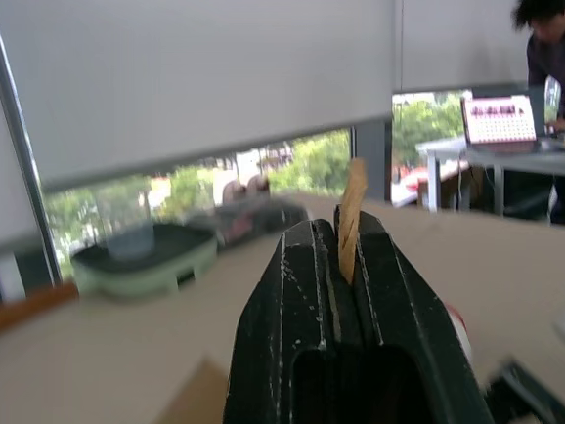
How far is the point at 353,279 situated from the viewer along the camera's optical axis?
69 millimetres

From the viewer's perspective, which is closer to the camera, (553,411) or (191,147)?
(553,411)

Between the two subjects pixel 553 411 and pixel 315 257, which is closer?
pixel 315 257

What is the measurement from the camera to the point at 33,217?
2.227 ft

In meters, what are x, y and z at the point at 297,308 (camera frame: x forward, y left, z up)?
(0.062, -0.002, -0.015)

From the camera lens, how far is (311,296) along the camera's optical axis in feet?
0.207

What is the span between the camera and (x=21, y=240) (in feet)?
2.155

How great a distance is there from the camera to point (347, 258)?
2.80 inches

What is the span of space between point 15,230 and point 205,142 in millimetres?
440

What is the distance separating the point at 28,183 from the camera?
0.669m

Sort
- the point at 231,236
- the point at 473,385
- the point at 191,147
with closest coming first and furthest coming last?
the point at 473,385, the point at 231,236, the point at 191,147

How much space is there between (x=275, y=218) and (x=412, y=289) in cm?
60.8

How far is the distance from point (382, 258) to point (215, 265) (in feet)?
1.762

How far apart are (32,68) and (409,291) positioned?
795 mm

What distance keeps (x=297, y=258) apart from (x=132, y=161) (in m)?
0.822

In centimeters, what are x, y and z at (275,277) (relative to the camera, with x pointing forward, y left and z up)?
(6.8, 0.1, -1.1)

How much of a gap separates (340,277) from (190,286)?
487 mm

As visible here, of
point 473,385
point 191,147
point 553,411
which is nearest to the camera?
point 473,385

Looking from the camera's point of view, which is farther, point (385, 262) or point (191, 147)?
point (191, 147)

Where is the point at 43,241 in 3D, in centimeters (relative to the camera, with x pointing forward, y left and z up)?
(68.7, 41.6, -5.2)

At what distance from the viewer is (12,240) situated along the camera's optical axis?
647mm

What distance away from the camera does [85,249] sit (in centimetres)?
56.3

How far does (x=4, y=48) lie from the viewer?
0.633 m
